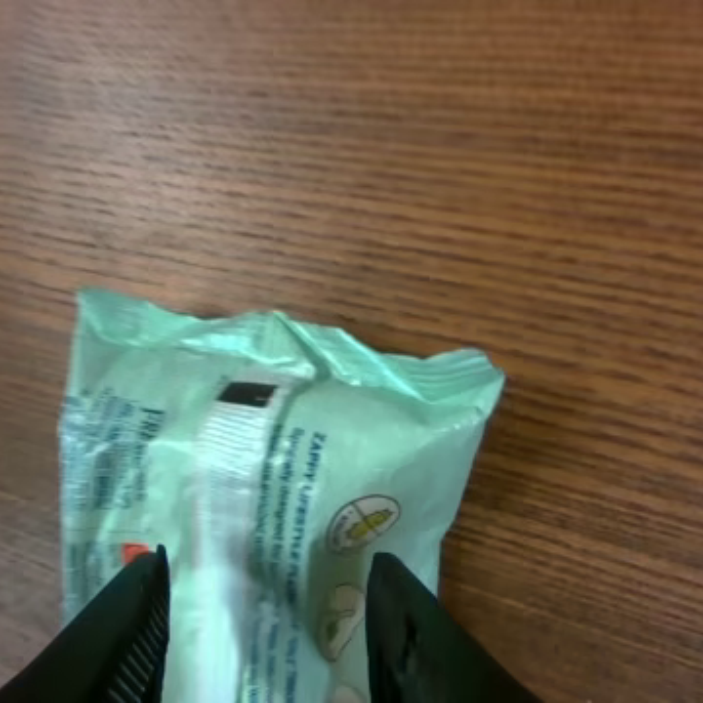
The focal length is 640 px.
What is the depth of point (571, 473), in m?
0.117
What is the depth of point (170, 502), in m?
0.107
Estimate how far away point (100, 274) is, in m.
0.151
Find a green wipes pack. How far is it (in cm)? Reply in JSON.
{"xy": [270, 446], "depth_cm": 9.8}
